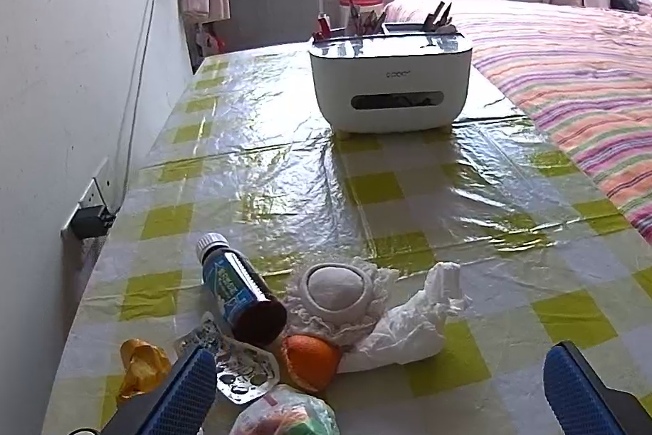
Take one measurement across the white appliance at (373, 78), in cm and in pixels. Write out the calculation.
Real span ≈ 19.1 cm
Edge pixels: (313, 82), (469, 74)
Span in pixels = sqrt((469 - 313)^2 + (82 - 74)^2) = 156 px
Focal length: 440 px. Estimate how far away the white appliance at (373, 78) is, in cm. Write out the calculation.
Distance = focal length * real span / span in pixels = 440 * 19.1 / 156 = 53.9 cm
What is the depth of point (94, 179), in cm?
73.9
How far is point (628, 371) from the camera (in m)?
0.276
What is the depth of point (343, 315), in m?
0.291
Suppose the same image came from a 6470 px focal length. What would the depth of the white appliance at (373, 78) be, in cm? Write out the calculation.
Distance = focal length * real span / span in pixels = 6470 * 19.1 / 156 = 792.2 cm
